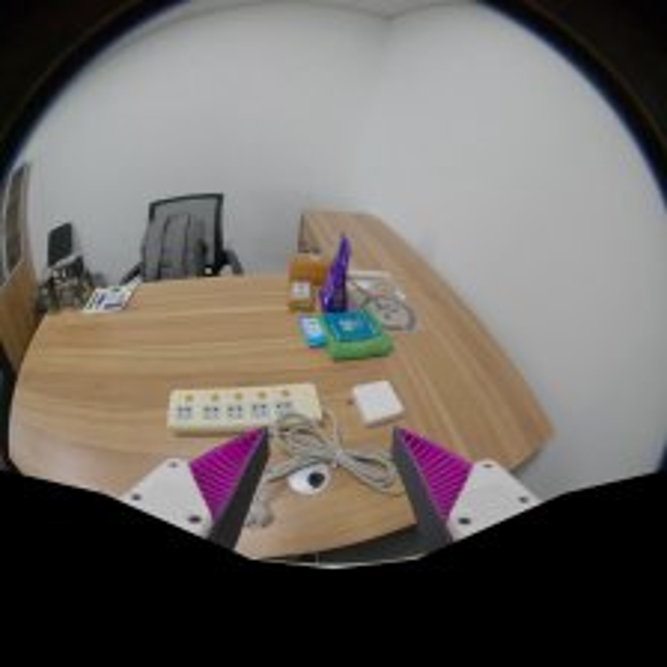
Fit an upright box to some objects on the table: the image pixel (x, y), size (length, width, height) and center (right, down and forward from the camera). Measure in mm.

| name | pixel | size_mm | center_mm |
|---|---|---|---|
| white power adapter | [376, 403] | [81, 81, 26] | [79, 134, 479] |
| blue packet | [311, 332] | [87, 45, 22] | [-52, -2, 602] |
| green package | [379, 343] | [156, 115, 28] | [50, 10, 609] |

